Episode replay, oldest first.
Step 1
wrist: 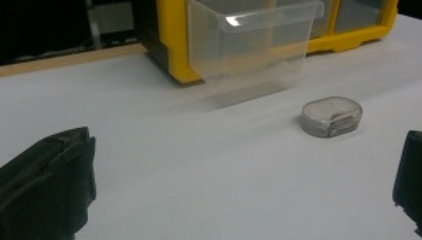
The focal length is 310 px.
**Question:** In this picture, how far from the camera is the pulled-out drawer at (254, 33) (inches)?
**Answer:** roughly 11.7 in

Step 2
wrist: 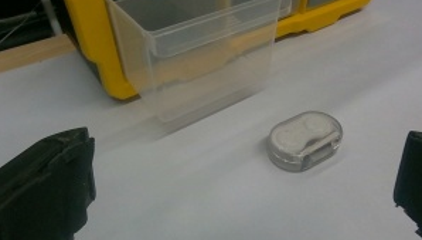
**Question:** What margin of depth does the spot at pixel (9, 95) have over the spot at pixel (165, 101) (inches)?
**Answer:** roughly 3.3 in

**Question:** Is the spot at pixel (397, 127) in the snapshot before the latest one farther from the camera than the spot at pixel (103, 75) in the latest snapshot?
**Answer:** yes

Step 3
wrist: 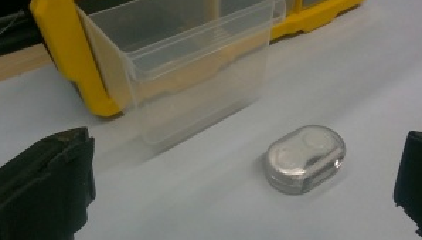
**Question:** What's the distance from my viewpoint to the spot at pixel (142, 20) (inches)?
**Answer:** roughly 9.3 in

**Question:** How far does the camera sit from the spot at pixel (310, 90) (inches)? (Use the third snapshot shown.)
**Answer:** roughly 11.9 in

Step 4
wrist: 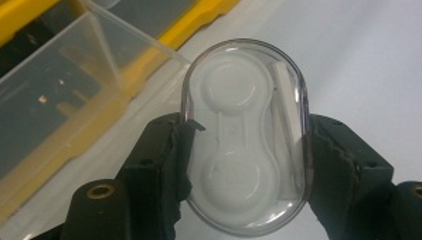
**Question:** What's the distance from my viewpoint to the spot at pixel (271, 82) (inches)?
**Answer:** roughly 3.6 in

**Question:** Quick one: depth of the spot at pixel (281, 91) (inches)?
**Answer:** roughly 3.6 in

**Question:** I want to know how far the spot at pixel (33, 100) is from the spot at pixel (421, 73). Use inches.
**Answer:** roughly 12.0 in

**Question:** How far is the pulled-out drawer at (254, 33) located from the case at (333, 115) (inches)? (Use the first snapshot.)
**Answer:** roughly 4.3 in

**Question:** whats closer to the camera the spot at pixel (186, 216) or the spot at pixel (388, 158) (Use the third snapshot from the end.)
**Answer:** the spot at pixel (186, 216)

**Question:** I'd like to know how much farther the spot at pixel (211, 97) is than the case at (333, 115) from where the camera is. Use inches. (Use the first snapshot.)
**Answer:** roughly 2.5 in

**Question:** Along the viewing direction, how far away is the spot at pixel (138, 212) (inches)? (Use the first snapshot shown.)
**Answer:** roughly 8.8 in

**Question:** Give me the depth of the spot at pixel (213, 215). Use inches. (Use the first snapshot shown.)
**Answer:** roughly 8.7 in

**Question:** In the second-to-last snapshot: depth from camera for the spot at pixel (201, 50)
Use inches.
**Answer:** roughly 7.3 in

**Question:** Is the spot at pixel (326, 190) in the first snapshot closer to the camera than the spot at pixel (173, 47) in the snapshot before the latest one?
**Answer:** no

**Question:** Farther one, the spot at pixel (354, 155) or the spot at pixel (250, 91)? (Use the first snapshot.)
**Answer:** the spot at pixel (250, 91)

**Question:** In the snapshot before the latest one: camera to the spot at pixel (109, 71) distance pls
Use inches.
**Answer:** roughly 8.5 in

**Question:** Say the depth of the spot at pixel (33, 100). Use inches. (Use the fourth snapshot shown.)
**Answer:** roughly 6.6 in

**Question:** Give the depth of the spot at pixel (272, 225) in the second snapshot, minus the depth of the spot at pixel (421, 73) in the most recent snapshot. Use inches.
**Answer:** -2.5 in

